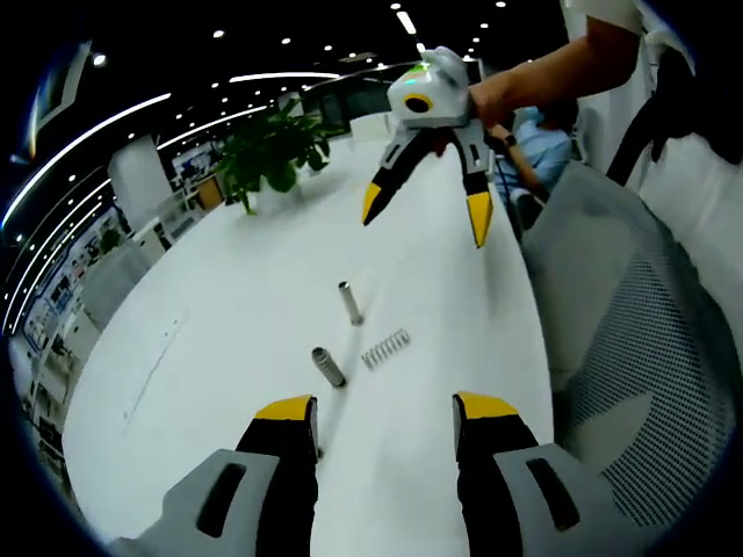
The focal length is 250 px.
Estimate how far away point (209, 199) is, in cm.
325.6
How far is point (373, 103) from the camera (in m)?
4.601
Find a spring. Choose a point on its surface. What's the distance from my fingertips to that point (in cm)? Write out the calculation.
Where the fingertips would meet: at (387, 398), depth ≈ 11.6 cm
Spring: at (398, 339), depth ≈ 26.3 cm
Forward = object depth − fingertip depth = 26.3 − 11.6 = 14.7 cm
Right of the fingertips ≈ 1.6 cm
Down from the fingertips ≈ 0.3 cm
Straight-line distance = √(forward² + right² + down²) = √(14.7² + 1.6² + 0.3²) = 14.8 cm
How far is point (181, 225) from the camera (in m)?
2.123
